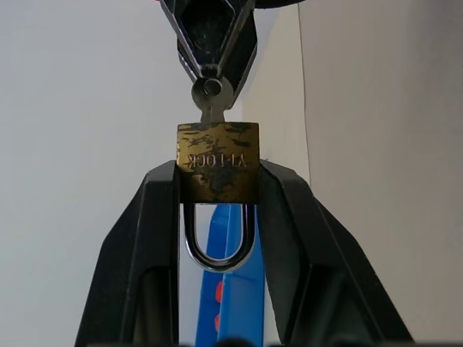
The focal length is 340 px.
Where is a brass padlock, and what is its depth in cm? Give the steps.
Location: (218, 152)
Edges: (177, 163), (259, 163)
Size in the image = 259 - 177 = 82 px
Actual size ~ 2.3 cm
Depth = focal length * actual size / size in the image = 340 * 2.3 / 82 = 9.5 cm
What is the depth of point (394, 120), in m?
0.250
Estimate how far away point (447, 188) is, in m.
0.193
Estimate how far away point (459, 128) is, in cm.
19.1
